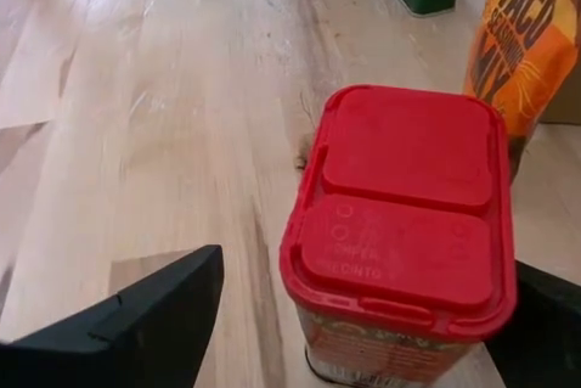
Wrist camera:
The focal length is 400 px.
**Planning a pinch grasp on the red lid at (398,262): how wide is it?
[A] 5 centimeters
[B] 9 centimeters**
A

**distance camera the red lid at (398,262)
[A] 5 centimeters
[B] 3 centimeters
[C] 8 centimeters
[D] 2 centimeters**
C

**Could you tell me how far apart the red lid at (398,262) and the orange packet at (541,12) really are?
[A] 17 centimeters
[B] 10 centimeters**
B

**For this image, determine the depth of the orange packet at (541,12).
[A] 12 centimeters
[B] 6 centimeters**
A

